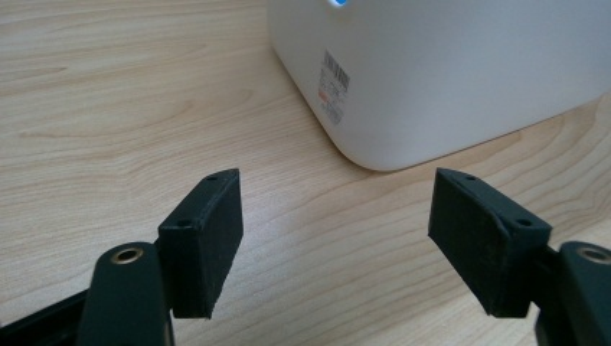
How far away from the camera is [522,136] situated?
236 mm

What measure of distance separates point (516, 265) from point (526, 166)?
0.187 m

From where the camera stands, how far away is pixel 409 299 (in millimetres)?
157

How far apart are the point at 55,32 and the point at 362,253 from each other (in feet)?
0.916

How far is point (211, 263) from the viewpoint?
7.5cm

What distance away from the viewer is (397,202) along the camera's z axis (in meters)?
0.189

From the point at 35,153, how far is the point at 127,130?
0.162 ft

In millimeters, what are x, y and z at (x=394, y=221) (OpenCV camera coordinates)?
(51, 28, 182)

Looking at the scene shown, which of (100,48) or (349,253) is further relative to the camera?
(100,48)

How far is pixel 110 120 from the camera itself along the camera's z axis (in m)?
0.198

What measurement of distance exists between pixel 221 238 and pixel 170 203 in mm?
103

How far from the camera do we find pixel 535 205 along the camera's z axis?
0.657 feet

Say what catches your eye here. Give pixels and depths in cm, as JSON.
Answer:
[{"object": "bin", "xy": [447, 71], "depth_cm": 12.8}]

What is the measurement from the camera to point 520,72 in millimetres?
157

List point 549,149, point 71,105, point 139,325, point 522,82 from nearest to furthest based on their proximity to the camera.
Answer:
point 139,325
point 522,82
point 71,105
point 549,149

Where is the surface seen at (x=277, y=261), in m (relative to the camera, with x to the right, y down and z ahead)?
(-0.015, 0.045, 0.160)

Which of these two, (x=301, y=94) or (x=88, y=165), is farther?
(x=301, y=94)

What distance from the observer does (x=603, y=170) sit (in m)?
0.225
